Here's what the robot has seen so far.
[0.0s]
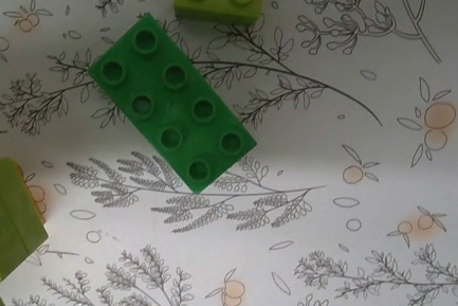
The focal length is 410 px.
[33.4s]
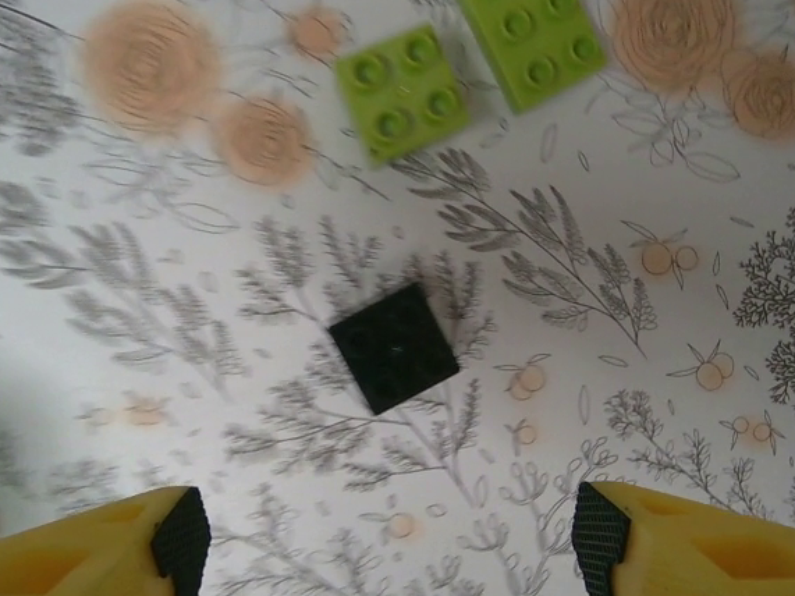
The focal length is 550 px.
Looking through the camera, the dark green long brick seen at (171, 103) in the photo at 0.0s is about six inches away.
